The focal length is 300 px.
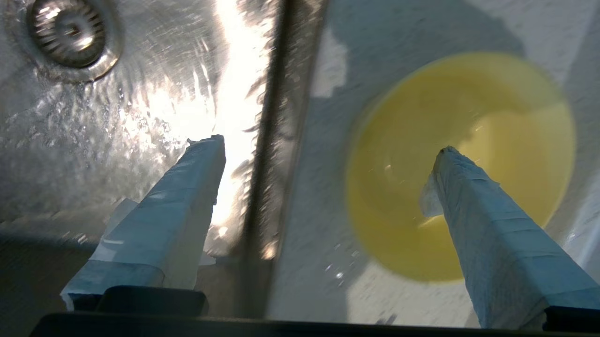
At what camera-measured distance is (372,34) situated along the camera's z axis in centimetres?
17.8

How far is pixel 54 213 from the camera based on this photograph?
38.7 cm

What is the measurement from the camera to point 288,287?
21.8cm

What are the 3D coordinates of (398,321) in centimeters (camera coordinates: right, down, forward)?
(7.3, 11.5, 22.8)

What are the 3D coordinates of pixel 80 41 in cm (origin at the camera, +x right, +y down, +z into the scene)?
(-26.7, -15.5, 35.8)

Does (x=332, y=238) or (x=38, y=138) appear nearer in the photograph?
(x=332, y=238)

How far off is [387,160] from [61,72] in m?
0.402

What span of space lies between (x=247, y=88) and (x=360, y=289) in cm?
27.2

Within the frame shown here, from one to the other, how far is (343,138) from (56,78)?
1.240 ft

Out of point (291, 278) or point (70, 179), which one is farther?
point (70, 179)

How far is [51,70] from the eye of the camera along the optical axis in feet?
1.183

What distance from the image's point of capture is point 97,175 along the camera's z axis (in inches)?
15.13

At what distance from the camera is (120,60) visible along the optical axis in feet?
1.195

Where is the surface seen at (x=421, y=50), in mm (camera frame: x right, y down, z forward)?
(71, -72, 180)

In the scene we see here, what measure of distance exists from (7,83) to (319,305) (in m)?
0.442

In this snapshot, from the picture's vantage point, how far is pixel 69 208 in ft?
1.275

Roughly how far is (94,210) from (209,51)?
256 mm

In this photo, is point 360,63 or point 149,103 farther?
point 149,103

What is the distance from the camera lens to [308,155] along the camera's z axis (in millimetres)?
197

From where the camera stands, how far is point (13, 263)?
0.356 m

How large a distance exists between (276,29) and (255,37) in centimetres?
2.8
